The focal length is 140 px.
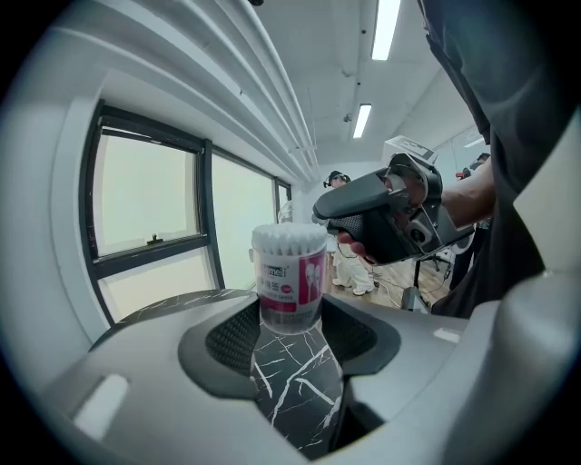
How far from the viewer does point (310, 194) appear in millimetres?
4291

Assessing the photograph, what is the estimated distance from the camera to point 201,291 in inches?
23.02

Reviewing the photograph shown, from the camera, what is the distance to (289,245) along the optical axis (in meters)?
0.080

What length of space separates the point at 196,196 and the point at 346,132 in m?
4.272

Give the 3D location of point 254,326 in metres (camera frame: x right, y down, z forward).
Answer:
(-0.029, 0.077, 0.094)

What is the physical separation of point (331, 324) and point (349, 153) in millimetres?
4948

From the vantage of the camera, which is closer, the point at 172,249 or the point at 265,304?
the point at 265,304

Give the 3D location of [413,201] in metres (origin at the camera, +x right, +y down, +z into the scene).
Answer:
(0.143, -0.033, 0.127)

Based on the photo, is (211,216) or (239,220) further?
(239,220)

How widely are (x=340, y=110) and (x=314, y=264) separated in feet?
12.498

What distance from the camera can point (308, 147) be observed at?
1832 mm

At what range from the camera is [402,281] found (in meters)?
1.637

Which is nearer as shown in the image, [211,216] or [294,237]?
[294,237]

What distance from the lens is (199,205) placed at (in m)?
1.036

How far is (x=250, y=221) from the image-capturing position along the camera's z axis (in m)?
1.885

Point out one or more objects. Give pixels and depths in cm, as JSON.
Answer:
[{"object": "cotton swab container", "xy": [290, 277], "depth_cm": 8.4}]

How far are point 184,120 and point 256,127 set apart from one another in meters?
0.820

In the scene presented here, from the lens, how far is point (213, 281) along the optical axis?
116.8 cm
